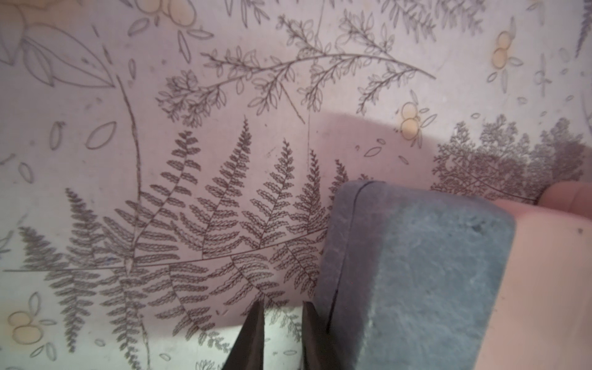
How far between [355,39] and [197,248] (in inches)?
4.17

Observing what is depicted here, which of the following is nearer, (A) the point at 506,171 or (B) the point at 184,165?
(B) the point at 184,165

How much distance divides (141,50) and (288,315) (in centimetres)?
11.9

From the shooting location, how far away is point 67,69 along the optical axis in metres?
0.07

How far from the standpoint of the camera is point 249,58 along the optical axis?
79 millimetres

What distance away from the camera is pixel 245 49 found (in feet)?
0.26

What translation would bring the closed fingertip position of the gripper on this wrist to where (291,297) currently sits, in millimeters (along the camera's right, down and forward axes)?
(1, -2, 5)

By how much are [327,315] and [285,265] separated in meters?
0.03

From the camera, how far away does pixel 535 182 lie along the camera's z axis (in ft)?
0.41

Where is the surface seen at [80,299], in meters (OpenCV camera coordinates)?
(-0.081, 0.040, 0.080)

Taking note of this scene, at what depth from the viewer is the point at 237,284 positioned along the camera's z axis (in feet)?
0.31

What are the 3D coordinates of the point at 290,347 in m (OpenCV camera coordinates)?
(0.001, 0.075, 0.105)

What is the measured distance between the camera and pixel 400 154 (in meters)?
0.10

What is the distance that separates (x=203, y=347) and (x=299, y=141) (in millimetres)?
97

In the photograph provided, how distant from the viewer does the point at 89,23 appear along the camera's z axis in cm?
6.7

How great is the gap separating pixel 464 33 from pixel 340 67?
0.07 m

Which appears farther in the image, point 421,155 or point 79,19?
point 421,155

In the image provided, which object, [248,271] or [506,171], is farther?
[506,171]

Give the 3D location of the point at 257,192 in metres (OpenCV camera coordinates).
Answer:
(-0.013, 0.001, 0.089)

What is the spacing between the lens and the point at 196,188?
0.08 metres

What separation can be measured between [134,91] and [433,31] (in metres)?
0.13

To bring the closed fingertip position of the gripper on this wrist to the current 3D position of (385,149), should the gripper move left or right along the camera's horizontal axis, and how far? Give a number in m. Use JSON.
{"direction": "right", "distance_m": 0.046}

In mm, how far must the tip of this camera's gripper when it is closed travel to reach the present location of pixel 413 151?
93

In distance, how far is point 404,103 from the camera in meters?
0.10

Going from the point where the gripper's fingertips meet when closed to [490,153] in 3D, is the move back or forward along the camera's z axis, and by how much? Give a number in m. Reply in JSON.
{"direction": "forward", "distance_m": 0.019}
